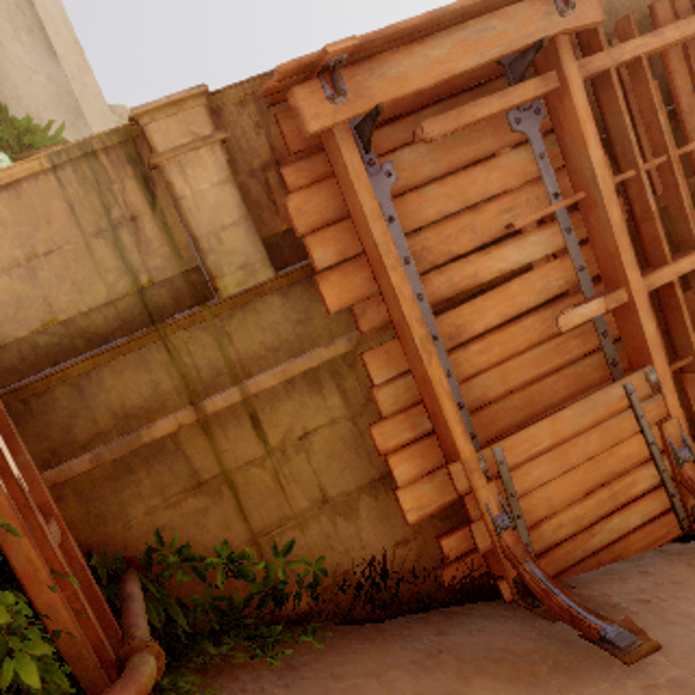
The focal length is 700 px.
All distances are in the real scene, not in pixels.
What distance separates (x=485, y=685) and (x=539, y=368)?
281 cm

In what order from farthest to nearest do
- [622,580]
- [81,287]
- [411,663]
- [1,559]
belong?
1. [622,580]
2. [81,287]
3. [411,663]
4. [1,559]

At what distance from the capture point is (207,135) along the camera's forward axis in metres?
5.47

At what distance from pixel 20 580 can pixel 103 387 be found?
2117mm

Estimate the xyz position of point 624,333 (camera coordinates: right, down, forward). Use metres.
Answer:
(2.46, -0.07, 6.51)

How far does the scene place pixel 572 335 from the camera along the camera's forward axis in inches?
252

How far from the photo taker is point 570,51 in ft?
20.0

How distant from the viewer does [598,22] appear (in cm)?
608

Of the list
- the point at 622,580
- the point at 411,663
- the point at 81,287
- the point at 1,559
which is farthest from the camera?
the point at 622,580

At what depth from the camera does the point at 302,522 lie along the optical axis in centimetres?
564

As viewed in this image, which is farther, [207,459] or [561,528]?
[561,528]

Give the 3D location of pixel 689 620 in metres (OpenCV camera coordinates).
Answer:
(2.45, 1.98, 4.95)

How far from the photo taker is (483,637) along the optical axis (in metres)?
5.21

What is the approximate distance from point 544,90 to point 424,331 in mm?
2222

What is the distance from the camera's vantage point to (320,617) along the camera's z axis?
18.2 ft

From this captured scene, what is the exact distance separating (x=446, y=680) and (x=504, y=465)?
1.85 metres

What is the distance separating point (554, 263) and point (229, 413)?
3133 millimetres

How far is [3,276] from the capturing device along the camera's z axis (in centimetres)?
507

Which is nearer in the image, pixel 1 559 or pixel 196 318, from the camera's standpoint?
pixel 1 559

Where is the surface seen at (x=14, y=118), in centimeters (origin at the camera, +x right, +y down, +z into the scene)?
(-756, -504, 1604)

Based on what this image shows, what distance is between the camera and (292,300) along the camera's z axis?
18.7 feet

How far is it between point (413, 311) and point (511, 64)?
2276 mm
